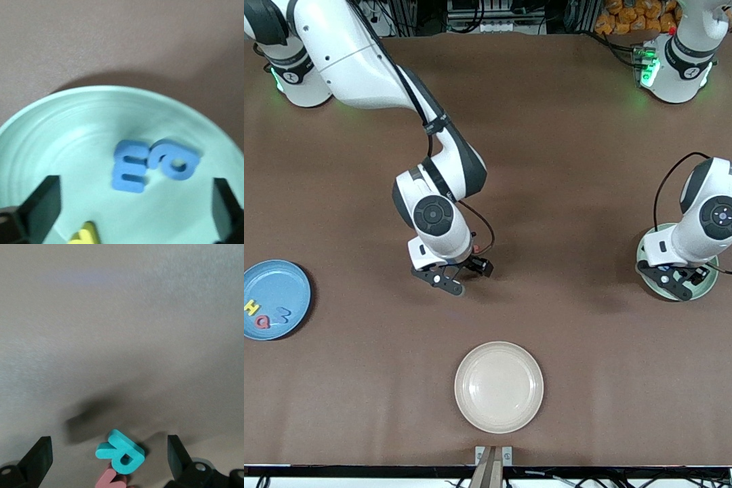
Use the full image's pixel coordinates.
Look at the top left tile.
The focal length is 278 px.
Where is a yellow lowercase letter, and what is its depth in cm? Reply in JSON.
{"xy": [85, 243], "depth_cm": 21.3}
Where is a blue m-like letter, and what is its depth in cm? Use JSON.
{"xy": [129, 165], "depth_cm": 19.4}
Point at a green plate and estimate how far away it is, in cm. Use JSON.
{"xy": [32, 136], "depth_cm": 19.6}
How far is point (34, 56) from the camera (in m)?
0.19
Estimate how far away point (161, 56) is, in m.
0.19
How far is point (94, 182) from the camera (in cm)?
20.8
